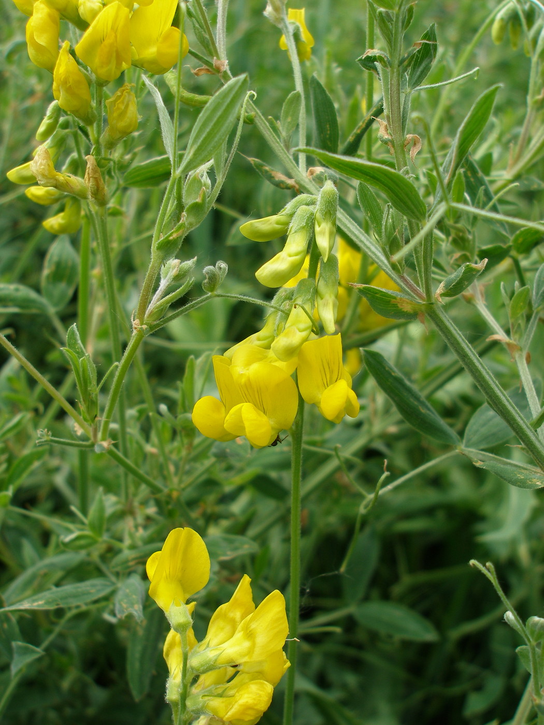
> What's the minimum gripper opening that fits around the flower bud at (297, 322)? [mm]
I'd say 5 millimetres.
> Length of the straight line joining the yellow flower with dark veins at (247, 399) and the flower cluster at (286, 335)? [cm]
It comes to 1.4 centimetres.
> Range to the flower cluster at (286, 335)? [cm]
Maybe 17.4 centimetres.
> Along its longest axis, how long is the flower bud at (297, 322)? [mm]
around 15 millimetres
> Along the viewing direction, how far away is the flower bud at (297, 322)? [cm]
Somewhere near 17.6 centimetres.
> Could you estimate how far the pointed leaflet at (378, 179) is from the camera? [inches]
Estimated at 6.6 inches.
